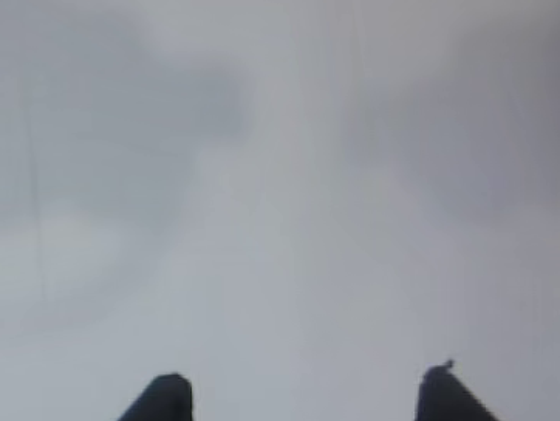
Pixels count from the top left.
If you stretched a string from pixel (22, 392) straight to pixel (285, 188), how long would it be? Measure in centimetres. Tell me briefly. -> From pixel (22, 392) to pixel (285, 188) it is 10 centimetres.
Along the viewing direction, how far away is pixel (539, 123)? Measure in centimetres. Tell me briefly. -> Along the camera's viewing axis, pixel (539, 123) is 25 centimetres out.
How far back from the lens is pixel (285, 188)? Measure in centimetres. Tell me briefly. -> From where the picture was taken, pixel (285, 188) is about 24 centimetres away.
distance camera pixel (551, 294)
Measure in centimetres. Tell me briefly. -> The distance between the lens and pixel (551, 294) is 25 centimetres.
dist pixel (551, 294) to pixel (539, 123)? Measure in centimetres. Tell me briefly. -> The real-world distance between pixel (551, 294) and pixel (539, 123) is approximately 6 centimetres.
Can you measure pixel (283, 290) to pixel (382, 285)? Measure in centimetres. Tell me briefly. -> Pixel (382, 285) lies at a distance from pixel (283, 290) of about 3 centimetres.
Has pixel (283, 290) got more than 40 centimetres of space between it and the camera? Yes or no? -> No
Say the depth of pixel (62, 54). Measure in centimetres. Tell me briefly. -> From where the picture was taken, pixel (62, 54) is about 23 centimetres away.
